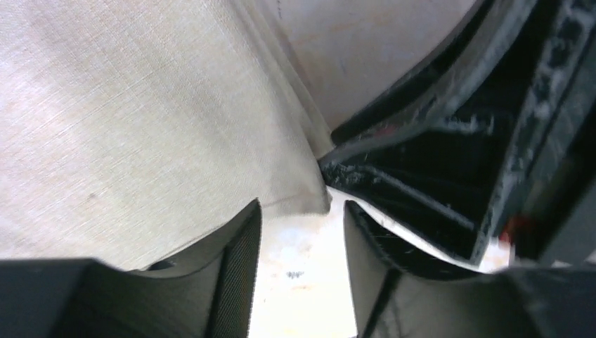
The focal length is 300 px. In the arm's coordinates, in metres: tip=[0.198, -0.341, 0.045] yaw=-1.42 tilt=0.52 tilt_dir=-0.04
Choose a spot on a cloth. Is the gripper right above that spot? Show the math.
Cloth: pixel (164, 127)
Going straight down, the gripper lands at: (297, 184)
Error right in the image: about -0.070 m
Error up in the image: about 0.035 m
Image right, in the arm's axes = (cos(yaw), sin(yaw)) = (cos(-1.42), sin(-1.42)) = (0.150, -0.989)
Image up, in the arm's axes = (-sin(yaw), cos(yaw)) = (0.989, 0.150)
Move = error right * image right + error up * image up = -0.070 * (0.150, -0.989) + 0.035 * (0.989, 0.150) = (0.024, 0.074) m
Target = tip + move = (0.198, -0.341) + (0.024, 0.074) = (0.222, -0.267) m
Distance to move = sqrt(0.024^2 + 0.074^2) = 0.078 m
Lined up (within 0.02 m)? 0.078 >= 0.02, so no
